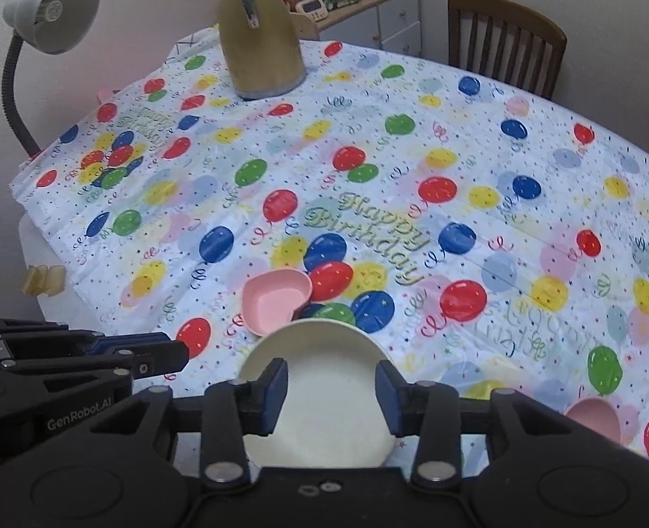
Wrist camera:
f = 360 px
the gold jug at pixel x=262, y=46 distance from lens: 52.7 cm
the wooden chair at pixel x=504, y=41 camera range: 93.9 cm
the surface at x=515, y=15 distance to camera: 81.1 cm
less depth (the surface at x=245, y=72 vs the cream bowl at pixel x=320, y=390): the cream bowl at pixel x=320, y=390
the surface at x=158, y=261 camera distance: 42.6 cm
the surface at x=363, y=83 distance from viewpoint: 57.9 cm
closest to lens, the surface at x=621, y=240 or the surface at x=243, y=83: the surface at x=621, y=240
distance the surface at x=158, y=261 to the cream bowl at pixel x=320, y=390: 29.0 cm
